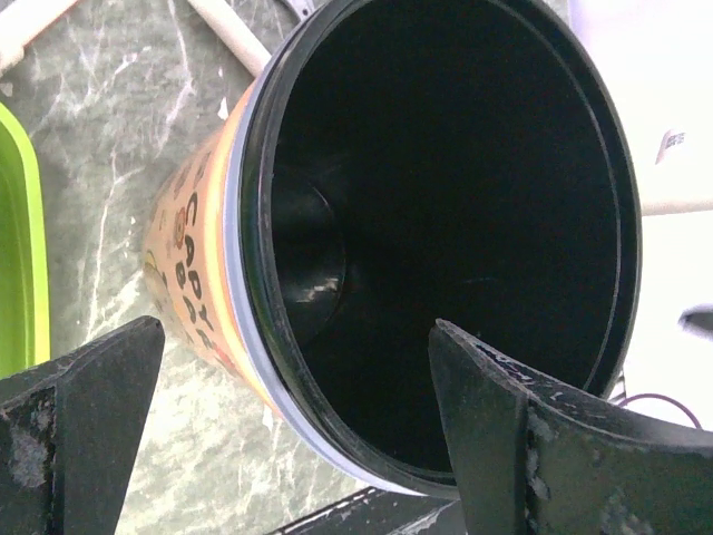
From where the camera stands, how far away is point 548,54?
26.7cm

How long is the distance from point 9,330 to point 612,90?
0.883 meters

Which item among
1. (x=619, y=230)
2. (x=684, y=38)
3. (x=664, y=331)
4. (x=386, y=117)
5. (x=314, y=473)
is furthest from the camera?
(x=664, y=331)

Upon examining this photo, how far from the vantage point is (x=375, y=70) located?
294 millimetres

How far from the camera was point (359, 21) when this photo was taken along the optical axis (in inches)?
9.28

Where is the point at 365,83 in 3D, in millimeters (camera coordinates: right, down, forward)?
(5, -117, 308)

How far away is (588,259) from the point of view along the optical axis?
0.998 ft

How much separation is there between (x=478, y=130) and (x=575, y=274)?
0.363ft

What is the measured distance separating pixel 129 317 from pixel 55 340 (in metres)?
0.060

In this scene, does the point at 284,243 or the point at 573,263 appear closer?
the point at 573,263

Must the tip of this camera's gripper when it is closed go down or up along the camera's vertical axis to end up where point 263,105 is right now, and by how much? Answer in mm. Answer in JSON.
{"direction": "up", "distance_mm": 76}

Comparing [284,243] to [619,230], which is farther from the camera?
[284,243]

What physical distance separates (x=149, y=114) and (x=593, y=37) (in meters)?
0.746

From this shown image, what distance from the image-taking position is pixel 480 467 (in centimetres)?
10.5

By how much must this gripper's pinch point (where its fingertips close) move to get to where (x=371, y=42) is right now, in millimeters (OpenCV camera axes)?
(28, -141, 117)

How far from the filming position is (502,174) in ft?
1.103

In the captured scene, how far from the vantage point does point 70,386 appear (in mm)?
89

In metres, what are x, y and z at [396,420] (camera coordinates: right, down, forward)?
(0.022, 0.090, 0.284)

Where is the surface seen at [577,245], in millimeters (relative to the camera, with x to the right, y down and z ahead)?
(136, -13, 310)

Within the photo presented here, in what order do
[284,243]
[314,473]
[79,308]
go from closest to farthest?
[79,308], [284,243], [314,473]

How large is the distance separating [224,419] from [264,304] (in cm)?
32.6

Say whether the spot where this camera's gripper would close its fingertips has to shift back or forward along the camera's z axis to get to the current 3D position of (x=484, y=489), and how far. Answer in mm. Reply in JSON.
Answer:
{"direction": "back", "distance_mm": 44}

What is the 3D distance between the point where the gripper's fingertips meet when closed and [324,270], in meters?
0.309

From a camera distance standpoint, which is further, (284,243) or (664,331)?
(664,331)

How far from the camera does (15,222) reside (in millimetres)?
295

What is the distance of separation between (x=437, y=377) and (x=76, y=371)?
95 millimetres

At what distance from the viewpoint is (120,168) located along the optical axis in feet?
1.296
